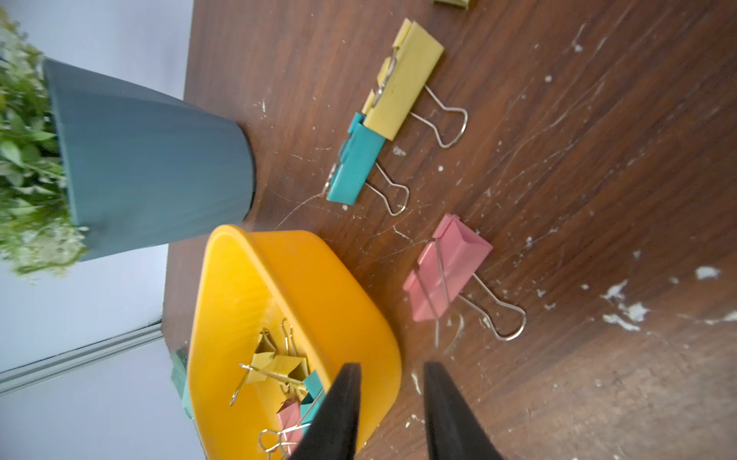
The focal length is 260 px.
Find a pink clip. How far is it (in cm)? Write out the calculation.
Pixel: (464, 248)
Endpoints: (420, 256), (462, 288)
Apparent span = sqrt((462 - 420)**2 + (288 - 256)**2) = 53 px
True span ~ 2.8 cm
Distance from the camera = focal length * true span / apparent span = 260 * 2.8 / 53 = 13.7 cm
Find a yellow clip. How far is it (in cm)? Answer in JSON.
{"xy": [408, 68], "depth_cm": 13.5}
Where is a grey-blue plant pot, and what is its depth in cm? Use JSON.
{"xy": [159, 160], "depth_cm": 18.9}
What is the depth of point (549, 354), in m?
0.12
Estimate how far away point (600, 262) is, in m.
0.11
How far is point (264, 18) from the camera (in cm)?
23.5
